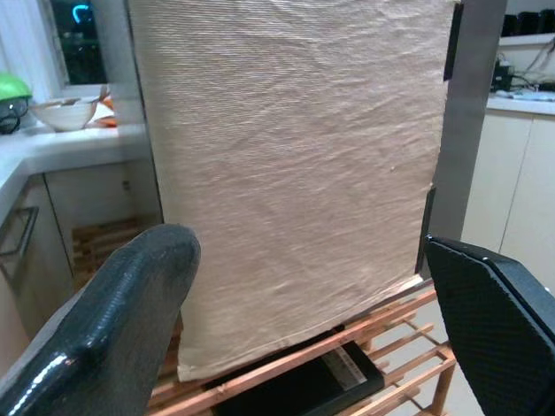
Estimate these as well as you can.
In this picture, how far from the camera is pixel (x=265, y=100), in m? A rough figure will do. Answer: 0.30
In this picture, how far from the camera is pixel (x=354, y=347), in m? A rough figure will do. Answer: 0.61
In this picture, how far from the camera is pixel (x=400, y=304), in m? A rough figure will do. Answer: 0.50
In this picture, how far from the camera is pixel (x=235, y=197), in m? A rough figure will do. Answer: 0.32
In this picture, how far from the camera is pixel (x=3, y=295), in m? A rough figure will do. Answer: 0.48
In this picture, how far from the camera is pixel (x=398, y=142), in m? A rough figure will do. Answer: 0.38
